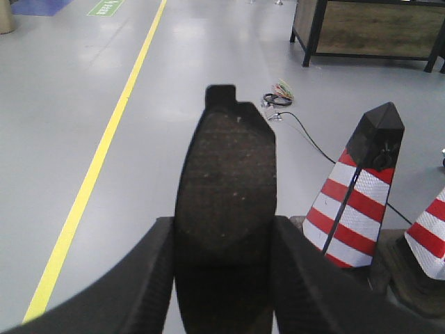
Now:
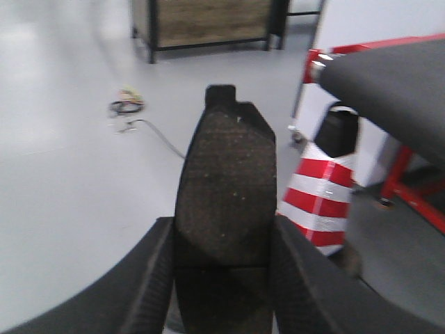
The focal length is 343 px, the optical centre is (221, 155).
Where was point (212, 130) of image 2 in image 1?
moved
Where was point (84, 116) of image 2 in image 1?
hidden
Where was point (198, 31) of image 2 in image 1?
[358, 42]
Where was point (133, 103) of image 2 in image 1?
[284, 97]
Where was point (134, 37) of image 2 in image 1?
[292, 41]
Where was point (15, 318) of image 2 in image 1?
hidden
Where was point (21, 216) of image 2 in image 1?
hidden
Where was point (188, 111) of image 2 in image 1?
[333, 114]
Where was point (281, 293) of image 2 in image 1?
on the gripper
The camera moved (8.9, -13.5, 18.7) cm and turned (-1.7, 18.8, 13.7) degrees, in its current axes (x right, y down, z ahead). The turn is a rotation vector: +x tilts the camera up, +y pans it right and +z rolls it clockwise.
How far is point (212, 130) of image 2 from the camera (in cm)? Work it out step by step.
In image 1: it moved, so can't triangulate
Estimated depth: about 12.1 cm
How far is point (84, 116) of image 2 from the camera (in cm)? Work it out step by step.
In image 1: hidden, so can't triangulate
Estimated depth: about 201.8 cm
